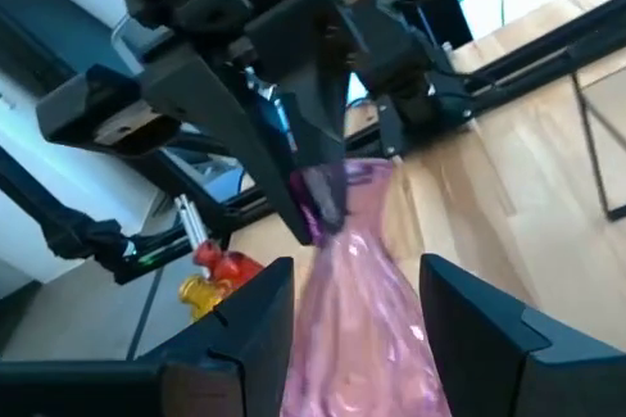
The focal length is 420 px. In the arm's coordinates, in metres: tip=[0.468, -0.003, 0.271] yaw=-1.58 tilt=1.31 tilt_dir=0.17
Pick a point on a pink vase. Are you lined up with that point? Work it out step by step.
Pink vase: pixel (363, 386)
Going straight down, the gripper lands at: (419, 341)
Offset right in the picture ~ -0.022 m
Offset up in the picture ~ -0.007 m
Picture right, in the arm's axes = (cos(yaw), sin(yaw)) = (cos(-1.58), sin(-1.58)) = (-0.009, -1.000)
Picture up, in the arm's axes = (-sin(yaw), cos(yaw)) = (1.000, -0.009)
Move = offset right * picture right + offset up * picture up = -0.022 * (-0.009, -1.000) + (-0.007) * (1.000, -0.009) = (-0.007, 0.022) m
Goal = tip + move = (0.468, -0.003) + (-0.007, 0.022) = (0.461, 0.019) m
Distance to move = sqrt((-0.007)**2 + 0.022**2) = 0.023 m
Lined up (within 0.02 m)? 0.023 >= 0.02, so no
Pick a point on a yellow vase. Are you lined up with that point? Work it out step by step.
Yellow vase: pixel (200, 295)
Going straight down, the gripper lands at: (419, 341)
Offset right in the picture ~ -0.258 m
Offset up in the picture ~ 0.204 m
Picture right, in the arm's axes = (cos(yaw), sin(yaw)) = (cos(-1.58), sin(-1.58)) = (-0.009, -1.000)
Picture up, in the arm's axes = (-sin(yaw), cos(yaw)) = (1.000, -0.009)
Move = offset right * picture right + offset up * picture up = -0.258 * (-0.009, -1.000) + 0.204 * (1.000, -0.009) = (0.206, 0.256) m
Goal = tip + move = (0.468, -0.003) + (0.206, 0.256) = (0.674, 0.253) m
Distance to move = sqrt(0.206**2 + 0.256**2) = 0.329 m
Lined up (within 0.02 m)? 0.329 >= 0.02, so no
